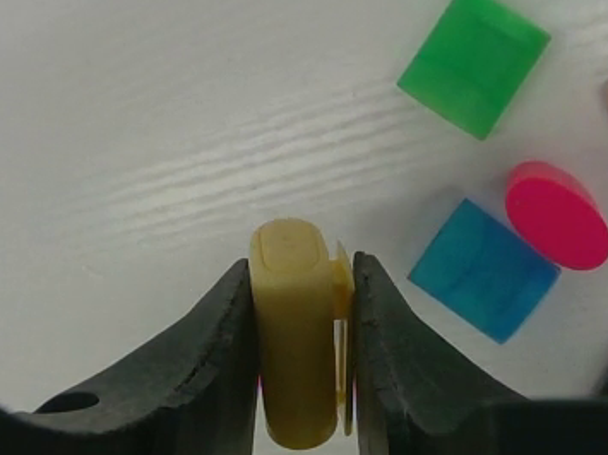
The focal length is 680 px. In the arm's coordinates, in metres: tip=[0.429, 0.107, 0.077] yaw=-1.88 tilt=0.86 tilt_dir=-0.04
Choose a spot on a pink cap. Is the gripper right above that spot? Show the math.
Pink cap: at (555, 216)
Going straight down, the gripper lands at: (360, 246)
Gap right in the image ≈ 0.052 m
Gap up in the image ≈ 0.011 m
Image right, in the arm's axes = (cos(yaw), sin(yaw)) = (cos(-1.88), sin(-1.88)) = (-0.304, -0.953)
Image up, in the arm's axes = (-sin(yaw), cos(yaw)) = (0.953, -0.304)
Move = gap right * image right + gap up * image up = 0.052 * (-0.304, -0.953) + 0.011 * (0.953, -0.304) = (-0.005, -0.053) m
New position = tip + move = (0.429, 0.107) + (-0.005, -0.053) = (0.424, 0.054) m
Length of the move = sqrt((-0.005)^2 + (-0.053)^2) = 0.053 m
Lined up (within 0.02 m)? 0.053 >= 0.02, so no
